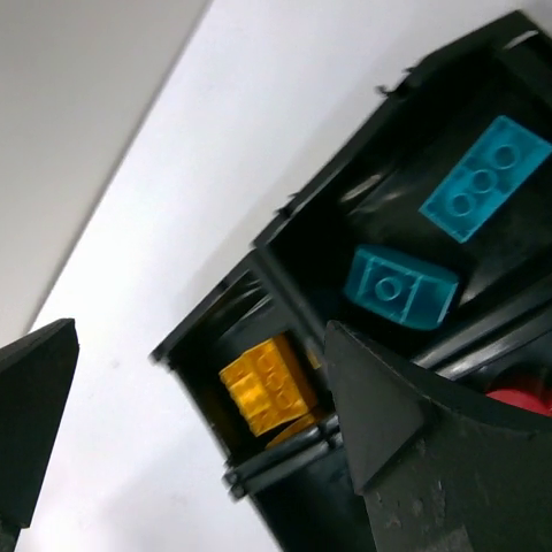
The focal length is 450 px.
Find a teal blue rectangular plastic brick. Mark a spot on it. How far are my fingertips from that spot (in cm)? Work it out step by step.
Where the fingertips would meet: pixel (199, 330), depth ≈ 14.9 cm
Teal blue rectangular plastic brick: pixel (507, 152), depth ≈ 23.8 cm
Ahead = object depth − fingertip depth = 23.8 − 14.9 = 8.9 cm
Right of the fingertips ≈ 16.1 cm
Down from the fingertips ≈ -8.3 cm
Distance = √(ahead² + right² + down²) = √(8.9² + 16.1² + (-8.3)²) = 20.2 cm
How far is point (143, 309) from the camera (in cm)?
49.2
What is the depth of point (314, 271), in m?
0.302
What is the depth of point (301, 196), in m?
0.263
